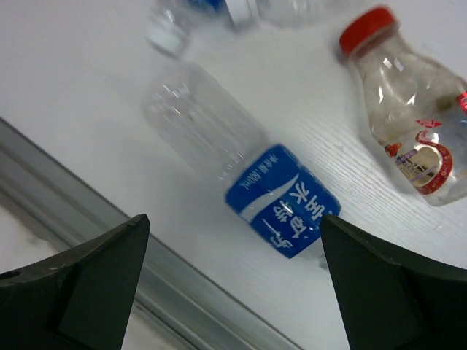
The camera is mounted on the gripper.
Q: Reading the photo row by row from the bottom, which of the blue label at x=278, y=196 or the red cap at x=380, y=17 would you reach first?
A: the blue label
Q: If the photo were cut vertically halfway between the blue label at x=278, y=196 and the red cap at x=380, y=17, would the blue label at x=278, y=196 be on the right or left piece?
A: left
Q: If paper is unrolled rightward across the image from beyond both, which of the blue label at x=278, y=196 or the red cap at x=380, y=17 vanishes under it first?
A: the blue label
